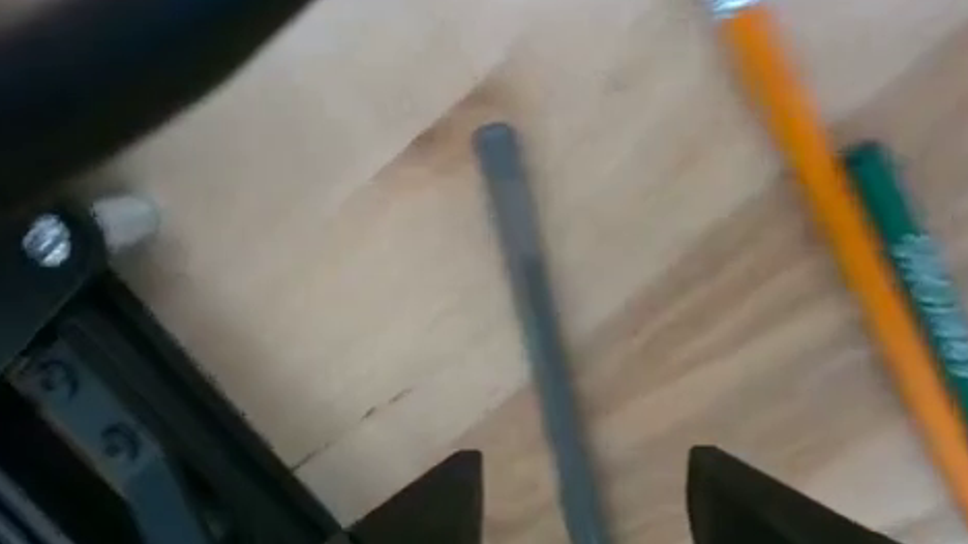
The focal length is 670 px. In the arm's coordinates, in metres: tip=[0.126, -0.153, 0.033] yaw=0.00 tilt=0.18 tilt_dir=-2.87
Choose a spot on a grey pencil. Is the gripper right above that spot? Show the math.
Grey pencil: pixel (555, 402)
Going straight down, the gripper lands at: (609, 361)
Offset right in the image ~ -0.012 m
Offset up in the image ~ -0.012 m
Image right, in the arm's axes = (cos(yaw), sin(yaw)) = (cos(0.00), sin(0.00)) = (1.000, 0.000)
Image up, in the arm's axes = (-sin(yaw), cos(yaw)) = (0.000, 1.000)
Move = offset right * image right + offset up * image up = -0.012 * (1.000, 0.000) + (-0.012) * (0.000, 1.000) = (-0.012, -0.012) m
Goal = tip + move = (0.126, -0.153) + (-0.012, -0.012) = (0.114, -0.165) m
Distance to move = sqrt((-0.012)**2 + (-0.012)**2) = 0.017 m
Lined up (within 0.02 m)? 0.017 < 0.02, so yes
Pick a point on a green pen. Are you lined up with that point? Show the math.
Green pen: pixel (938, 327)
Going straight down, the gripper lands at: (609, 361)
Offset right in the image ~ 0.067 m
Offset up in the image ~ 0.014 m
Image right, in the arm's axes = (cos(yaw), sin(yaw)) = (cos(0.00), sin(0.00)) = (1.000, 0.000)
Image up, in the arm's axes = (-sin(yaw), cos(yaw)) = (0.000, 1.000)
Move = offset right * image right + offset up * image up = 0.067 * (1.000, 0.000) + 0.014 * (0.000, 1.000) = (0.067, 0.014) m
Goal = tip + move = (0.126, -0.153) + (0.067, 0.014) = (0.193, -0.139) m
Distance to move = sqrt(0.067**2 + 0.014**2) = 0.068 m
Lined up (within 0.02 m)? 0.068 >= 0.02, so no
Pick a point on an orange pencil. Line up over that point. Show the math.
Orange pencil: pixel (834, 216)
Going straight down, the gripper lands at: (609, 361)
Offset right in the image ~ 0.044 m
Offset up in the image ~ 0.036 m
Image right, in the arm's axes = (cos(yaw), sin(yaw)) = (cos(0.00), sin(0.00)) = (1.000, 0.000)
Image up, in the arm's axes = (-sin(yaw), cos(yaw)) = (0.000, 1.000)
Move = offset right * image right + offset up * image up = 0.044 * (1.000, 0.000) + 0.036 * (0.000, 1.000) = (0.044, 0.036) m
Goal = tip + move = (0.126, -0.153) + (0.044, 0.036) = (0.170, -0.117) m
Distance to move = sqrt(0.044**2 + 0.036**2) = 0.057 m
Already lined up (within 0.02 m)? 0.057 >= 0.02, so no
